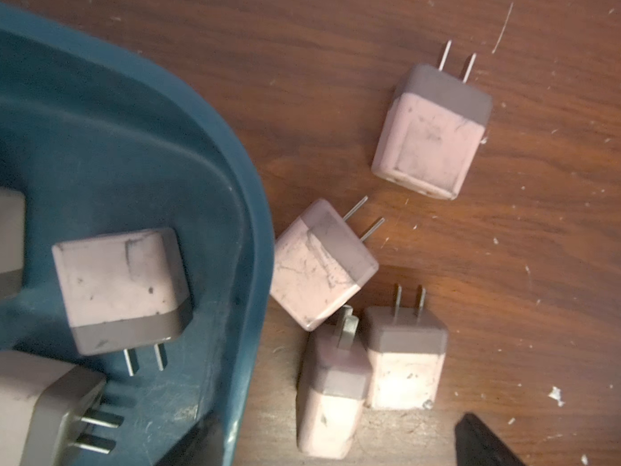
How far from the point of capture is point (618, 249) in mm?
173

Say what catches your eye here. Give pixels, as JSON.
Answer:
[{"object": "dark blue tray", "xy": [204, 152]}]

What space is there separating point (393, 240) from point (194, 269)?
0.341ft

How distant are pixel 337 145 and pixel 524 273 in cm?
13.2

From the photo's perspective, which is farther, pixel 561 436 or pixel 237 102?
pixel 561 436

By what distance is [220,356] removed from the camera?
163 millimetres

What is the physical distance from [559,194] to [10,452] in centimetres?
29.1

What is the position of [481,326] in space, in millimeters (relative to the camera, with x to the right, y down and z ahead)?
(104, 53, 174)

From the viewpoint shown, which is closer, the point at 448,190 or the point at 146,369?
the point at 448,190

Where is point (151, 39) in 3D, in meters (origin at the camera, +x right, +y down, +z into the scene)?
(-0.070, -0.081, 0.142)

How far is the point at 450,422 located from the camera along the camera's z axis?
7.22 inches

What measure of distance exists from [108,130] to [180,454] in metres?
0.13

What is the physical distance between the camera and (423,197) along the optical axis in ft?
0.52

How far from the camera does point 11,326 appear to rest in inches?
6.06

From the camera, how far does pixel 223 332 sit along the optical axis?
0.16 metres

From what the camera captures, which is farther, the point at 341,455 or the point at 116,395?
the point at 116,395

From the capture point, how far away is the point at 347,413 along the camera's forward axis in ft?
0.43

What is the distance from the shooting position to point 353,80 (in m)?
0.15
